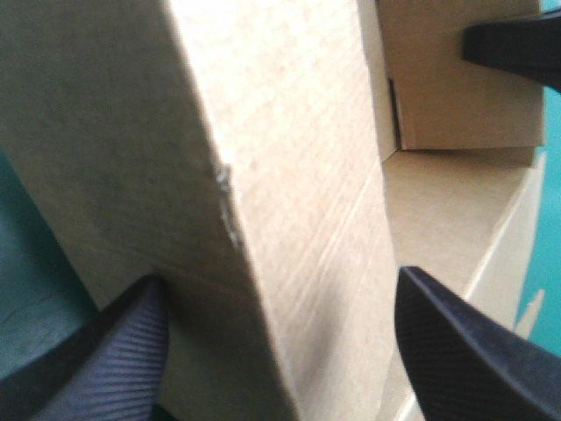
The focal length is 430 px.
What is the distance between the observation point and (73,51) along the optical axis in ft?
0.304

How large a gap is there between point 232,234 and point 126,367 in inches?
1.38

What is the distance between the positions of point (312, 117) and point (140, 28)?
0.053 m

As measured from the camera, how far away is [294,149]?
0.355ft

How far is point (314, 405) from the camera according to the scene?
0.122m

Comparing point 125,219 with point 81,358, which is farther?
point 125,219

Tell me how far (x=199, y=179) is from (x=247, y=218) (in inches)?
0.52

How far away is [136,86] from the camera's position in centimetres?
8.5

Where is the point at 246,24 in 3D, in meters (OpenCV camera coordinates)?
(-0.006, -0.034, 0.090)

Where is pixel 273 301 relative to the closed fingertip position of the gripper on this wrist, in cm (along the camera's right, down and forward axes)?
(-0.2, -0.5, -1.9)

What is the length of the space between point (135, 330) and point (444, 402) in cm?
6.7

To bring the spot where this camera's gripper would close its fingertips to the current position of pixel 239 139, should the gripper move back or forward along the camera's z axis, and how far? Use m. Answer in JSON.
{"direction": "back", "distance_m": 0.032}

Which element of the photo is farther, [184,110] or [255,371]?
[255,371]

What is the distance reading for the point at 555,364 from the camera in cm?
7.1

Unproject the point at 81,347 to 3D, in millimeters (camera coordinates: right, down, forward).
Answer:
(-36, 29, 81)

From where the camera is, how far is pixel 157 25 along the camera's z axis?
0.074m

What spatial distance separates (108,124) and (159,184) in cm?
1.8

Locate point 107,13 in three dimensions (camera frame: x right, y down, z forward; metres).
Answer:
(-0.031, -0.032, 0.080)

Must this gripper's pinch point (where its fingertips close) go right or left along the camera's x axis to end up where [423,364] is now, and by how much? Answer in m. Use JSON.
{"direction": "right", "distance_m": 0.032}

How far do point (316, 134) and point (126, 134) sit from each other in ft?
0.163

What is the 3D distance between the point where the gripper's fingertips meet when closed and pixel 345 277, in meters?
0.029

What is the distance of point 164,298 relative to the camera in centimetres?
11.4

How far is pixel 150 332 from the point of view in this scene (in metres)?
0.103

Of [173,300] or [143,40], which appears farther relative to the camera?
[173,300]

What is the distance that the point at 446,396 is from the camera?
9.0 cm
